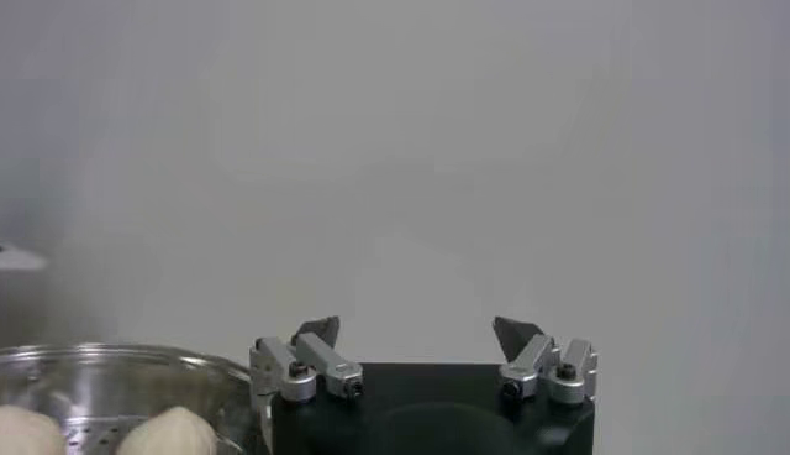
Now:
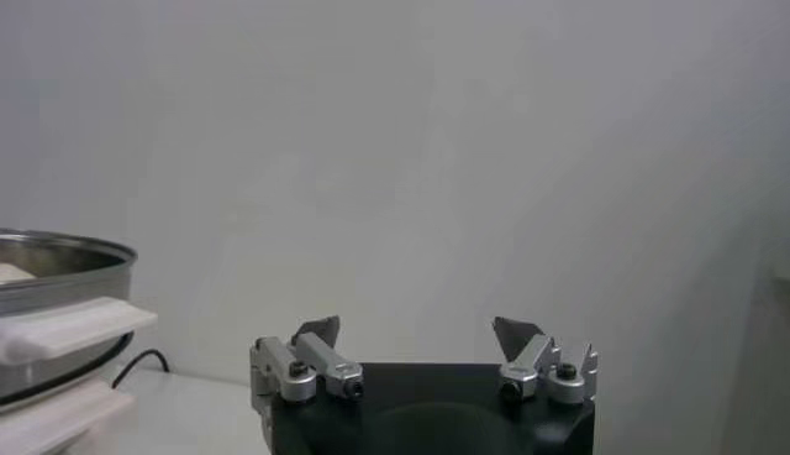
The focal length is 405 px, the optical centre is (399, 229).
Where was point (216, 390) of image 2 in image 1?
out of view
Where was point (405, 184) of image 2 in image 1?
[608, 320]
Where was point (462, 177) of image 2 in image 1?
[699, 319]
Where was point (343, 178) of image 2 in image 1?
[524, 302]
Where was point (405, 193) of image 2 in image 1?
[608, 331]
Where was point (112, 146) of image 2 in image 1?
[290, 246]
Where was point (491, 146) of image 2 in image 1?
[751, 280]
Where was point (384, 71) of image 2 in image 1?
[582, 174]
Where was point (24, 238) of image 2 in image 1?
[202, 363]
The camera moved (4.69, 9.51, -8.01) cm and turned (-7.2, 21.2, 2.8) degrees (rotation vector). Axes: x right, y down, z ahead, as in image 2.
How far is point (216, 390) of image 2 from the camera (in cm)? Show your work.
Match in image 1: out of view, so can't triangulate
Estimated depth: about 59.0 cm
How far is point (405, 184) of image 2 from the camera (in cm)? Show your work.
Match in image 1: (608, 320)
Lens distortion: small
Without the rotation = (608, 320) rotated by (7.2, -21.2, -2.8) degrees = (443, 255)
Shift in y = 255 - 184 = 71 px
Pixels from centre = 255 - 229 = 26 px
Depth = (focal length * move down - pixels from centre * move ahead) / shift = (405 * 9.51 - 26 * (-8.01)) / 71 = (3851.55 - (-208.26)) / 71 = 4059.81 / 71 = 57.2 cm
